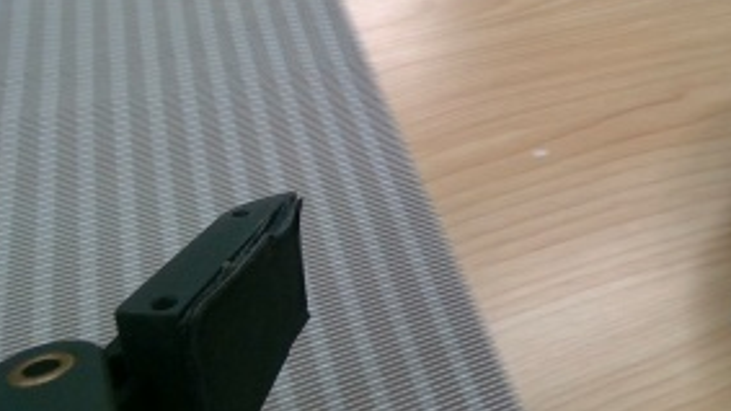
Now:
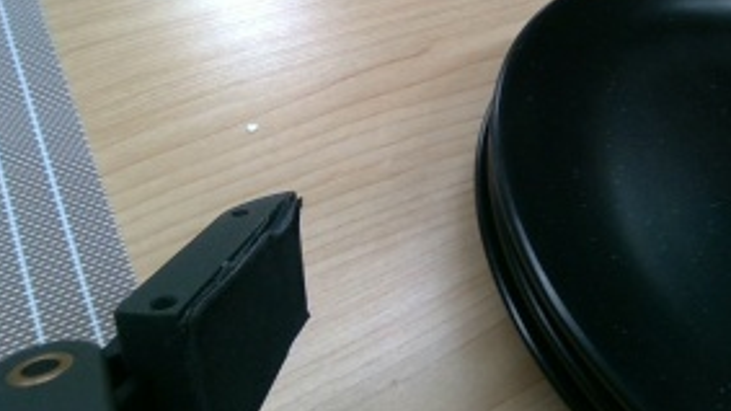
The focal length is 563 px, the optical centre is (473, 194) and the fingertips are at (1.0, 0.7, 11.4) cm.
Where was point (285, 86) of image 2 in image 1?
[562, 118]
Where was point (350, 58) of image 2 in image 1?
[614, 97]
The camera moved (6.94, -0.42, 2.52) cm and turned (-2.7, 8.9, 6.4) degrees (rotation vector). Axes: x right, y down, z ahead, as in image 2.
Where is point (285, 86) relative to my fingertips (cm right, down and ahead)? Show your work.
Same point in image 1: (562, 118)
Lens distortion: small
With the camera's turn undone = (562, 118) rotated by (2.7, -8.9, -6.4) degrees = (464, 87)
Disparity in x = 464 - 285 = 179 px
Pixels from centre = 464 - 473 = -9 px
Depth = (focal length · move right - pixels from centre · move ahead) / disparity = (563 · 6.94 - (-9) · 2.52) / 179 = (3907.22 - (-22.68)) / 179 = 3929.9 / 179 = 22.0 cm
Right of the camera = (x - centre x) · depth / focal length = (285 - 473) · 22.0 / 563 = -7.3 cm
Down from the camera = (y - centre y) · depth / focal length = (86 - 194) · 22.0 / 563 = -4.2 cm
From the fingertips = (right, down, depth) - fingertips = (-7.3, -4.2, 22.0) - (1.0, 0.7, 11.4) = (-8.3, -4.9, 10.6) cm
Between the fingers? no
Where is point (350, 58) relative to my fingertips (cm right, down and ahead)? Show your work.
Same point in image 1: (614, 97)
Lens distortion: small
With the camera's turn undone = (614, 97) rotated by (2.7, -8.9, -6.4) degrees = (512, 62)
Disparity in x = 512 - 350 = 162 px
Pixels from centre = 512 - 473 = 39 px
Depth = (focal length · move right - pixels from centre · move ahead) / disparity = (563 · 6.94 - 39 · 2.52) / 162 = (3907.22 - 98.28) / 162 = 3808.94 / 162 = 23.5 cm
Right of the camera = (x - centre x) · depth / focal length = (350 - 473) · 23.5 / 563 = -5.1 cm
Down from the camera = (y - centre y) · depth / focal length = (58 - 194) · 23.5 / 563 = -5.7 cm
From the fingertips = (right, down, depth) - fingertips = (-5.1, -5.7, 23.5) - (1.0, 0.7, 11.4) = (-6.1, -6.4, 12.1) cm
Between the fingers? no
